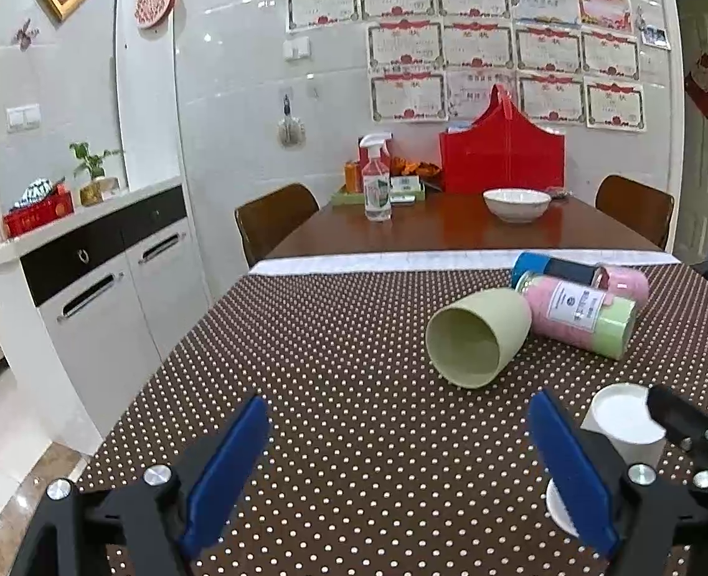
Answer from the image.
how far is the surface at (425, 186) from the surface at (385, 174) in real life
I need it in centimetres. 38.1 cm
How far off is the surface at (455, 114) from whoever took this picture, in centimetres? 126.0 cm
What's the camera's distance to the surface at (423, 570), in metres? 0.184 m
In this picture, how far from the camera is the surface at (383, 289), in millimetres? 561 mm
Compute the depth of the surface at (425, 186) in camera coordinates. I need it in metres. 1.264 m
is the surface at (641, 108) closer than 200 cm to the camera yes
